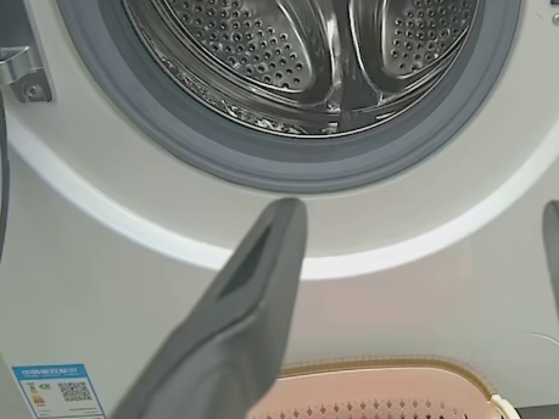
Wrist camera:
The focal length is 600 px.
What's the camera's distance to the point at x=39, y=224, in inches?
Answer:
21.1 inches
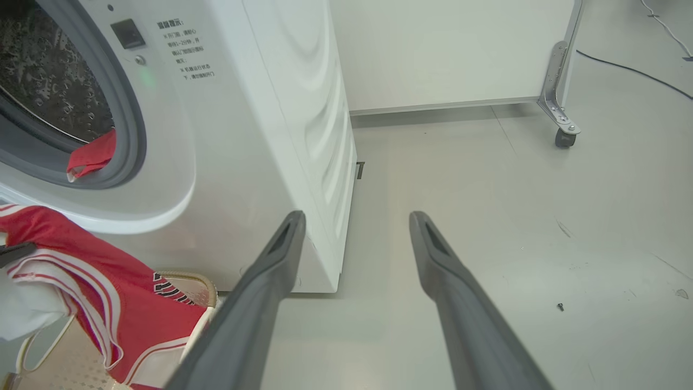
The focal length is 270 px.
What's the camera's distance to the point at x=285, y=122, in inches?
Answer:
12.1 inches
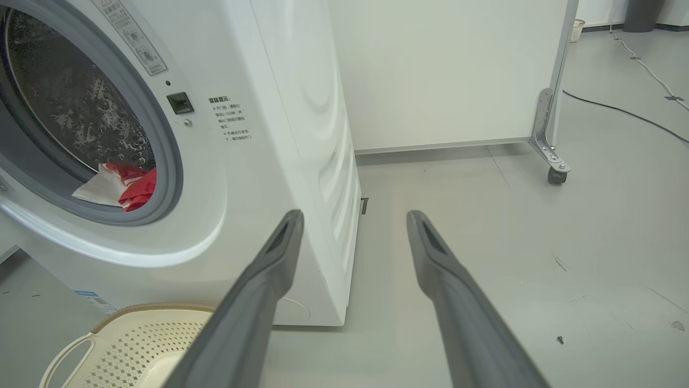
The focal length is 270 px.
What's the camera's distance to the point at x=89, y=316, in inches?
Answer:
26.8 inches
